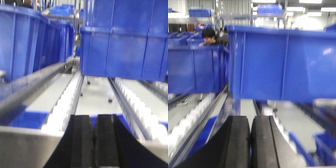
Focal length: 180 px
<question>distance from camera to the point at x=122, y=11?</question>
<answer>611 mm.</answer>
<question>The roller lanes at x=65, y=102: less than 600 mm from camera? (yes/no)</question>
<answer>Yes.</answer>
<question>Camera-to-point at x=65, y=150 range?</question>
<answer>80 mm.</answer>
